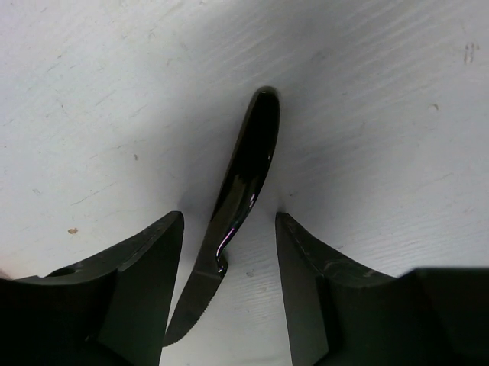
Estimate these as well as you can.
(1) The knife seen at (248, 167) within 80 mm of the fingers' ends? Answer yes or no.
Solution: Yes.
